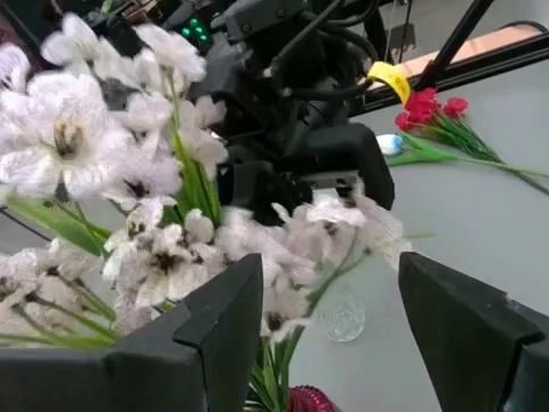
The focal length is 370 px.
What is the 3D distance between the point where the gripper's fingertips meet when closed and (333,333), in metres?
0.35

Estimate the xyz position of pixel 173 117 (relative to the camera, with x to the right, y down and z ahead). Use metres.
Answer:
(-0.046, -0.041, 0.174)

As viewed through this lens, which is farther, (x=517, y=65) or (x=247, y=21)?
(x=517, y=65)

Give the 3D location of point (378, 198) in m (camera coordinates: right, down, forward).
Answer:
(0.060, -0.004, 0.213)

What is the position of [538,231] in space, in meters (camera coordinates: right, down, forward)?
(0.298, 0.029, 0.399)

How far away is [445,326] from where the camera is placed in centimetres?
7.7

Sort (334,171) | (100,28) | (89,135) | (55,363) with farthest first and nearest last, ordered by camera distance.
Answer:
1. (100,28)
2. (334,171)
3. (89,135)
4. (55,363)

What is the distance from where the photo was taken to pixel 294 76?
9.69 inches

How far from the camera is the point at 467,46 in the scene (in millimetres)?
726

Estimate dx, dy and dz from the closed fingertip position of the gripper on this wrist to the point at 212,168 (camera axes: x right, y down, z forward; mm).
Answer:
(-46, -38, 70)

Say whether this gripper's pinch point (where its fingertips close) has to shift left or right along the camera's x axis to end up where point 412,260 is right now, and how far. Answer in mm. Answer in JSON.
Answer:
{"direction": "right", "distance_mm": 20}

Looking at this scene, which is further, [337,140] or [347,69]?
[347,69]

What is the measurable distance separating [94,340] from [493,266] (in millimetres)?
395

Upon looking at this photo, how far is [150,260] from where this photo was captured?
0.538 feet

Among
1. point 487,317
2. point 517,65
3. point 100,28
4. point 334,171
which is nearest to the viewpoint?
point 487,317

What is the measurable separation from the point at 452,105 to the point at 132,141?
1.818 ft

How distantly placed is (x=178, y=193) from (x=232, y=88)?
0.262 ft

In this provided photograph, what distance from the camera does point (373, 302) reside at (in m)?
0.43

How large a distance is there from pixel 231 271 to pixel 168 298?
82 millimetres

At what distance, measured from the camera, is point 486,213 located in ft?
1.46

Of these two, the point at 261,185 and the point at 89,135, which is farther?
the point at 261,185

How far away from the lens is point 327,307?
457 mm

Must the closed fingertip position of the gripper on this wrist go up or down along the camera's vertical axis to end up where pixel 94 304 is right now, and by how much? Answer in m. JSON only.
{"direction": "down", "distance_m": 0.026}

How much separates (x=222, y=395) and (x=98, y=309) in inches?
4.96

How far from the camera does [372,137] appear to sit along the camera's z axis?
202 mm

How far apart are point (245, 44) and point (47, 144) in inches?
6.04

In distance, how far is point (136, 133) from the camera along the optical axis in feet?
0.56
